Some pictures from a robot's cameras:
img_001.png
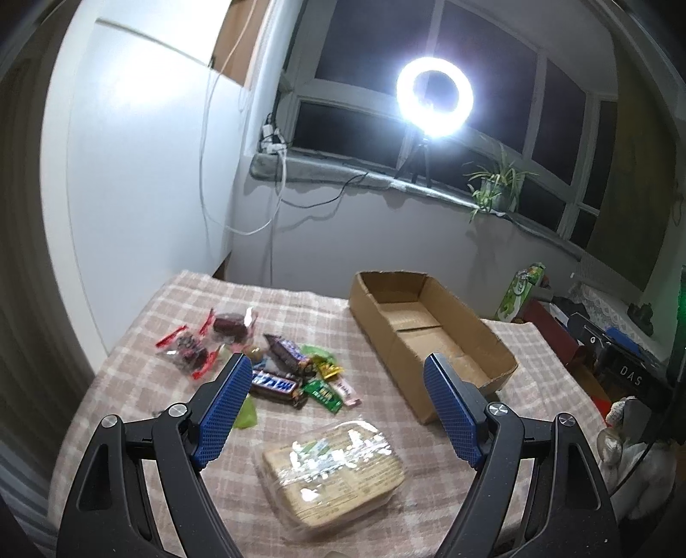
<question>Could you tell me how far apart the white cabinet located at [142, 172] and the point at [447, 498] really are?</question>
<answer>0.540 m</answer>
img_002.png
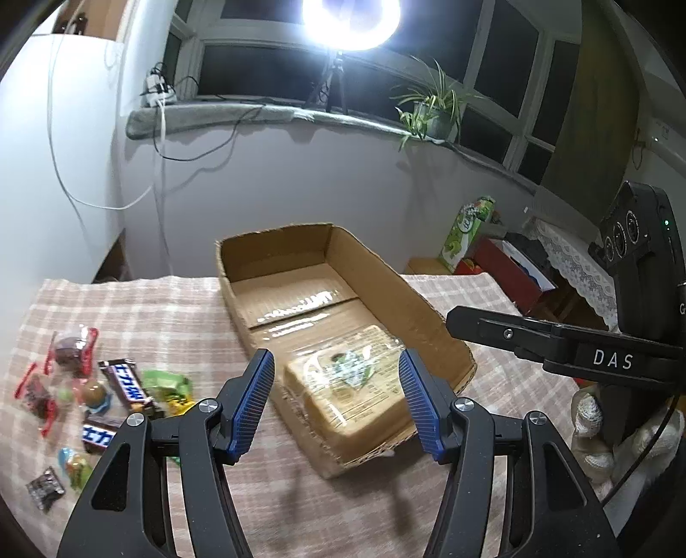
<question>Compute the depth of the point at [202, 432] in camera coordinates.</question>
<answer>0.062 m</answer>
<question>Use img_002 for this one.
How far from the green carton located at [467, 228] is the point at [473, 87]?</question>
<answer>1.237 m</answer>
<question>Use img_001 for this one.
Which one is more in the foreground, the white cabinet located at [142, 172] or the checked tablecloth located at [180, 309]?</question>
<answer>The white cabinet</answer>
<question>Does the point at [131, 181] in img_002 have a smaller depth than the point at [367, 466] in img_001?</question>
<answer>No</answer>
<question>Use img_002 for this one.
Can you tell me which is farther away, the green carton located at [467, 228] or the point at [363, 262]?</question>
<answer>The green carton located at [467, 228]</answer>
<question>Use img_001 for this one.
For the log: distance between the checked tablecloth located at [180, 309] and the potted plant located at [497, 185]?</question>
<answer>0.956 m</answer>
